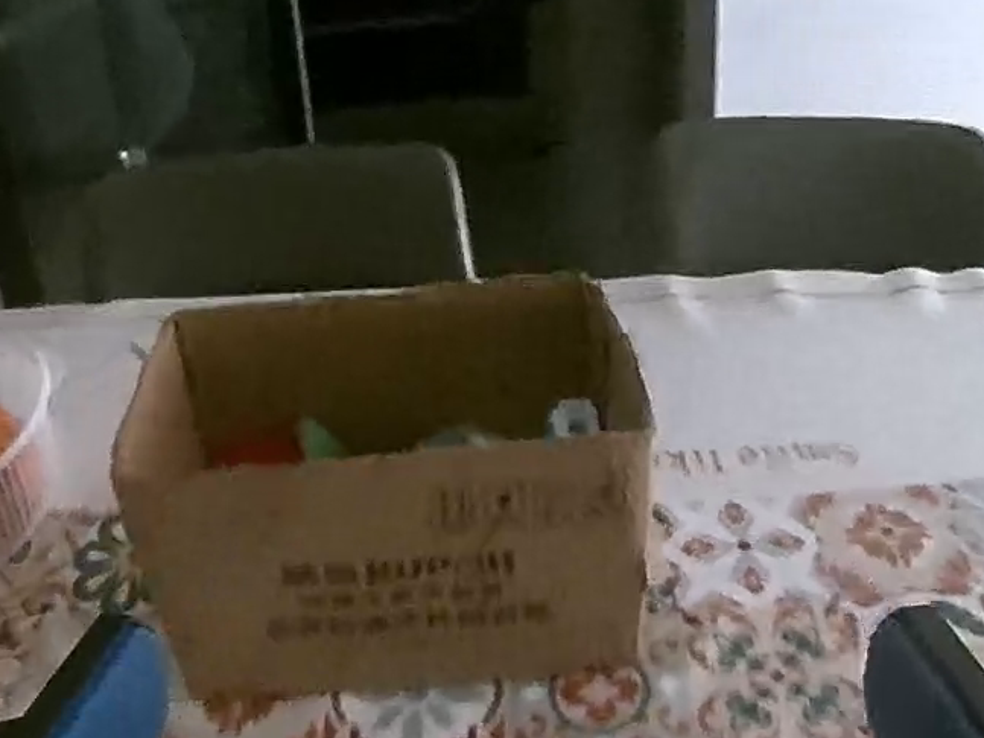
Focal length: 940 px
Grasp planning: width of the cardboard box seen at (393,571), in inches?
8.9 in wide.

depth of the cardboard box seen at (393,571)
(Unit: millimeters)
Its depth is about 403 mm.

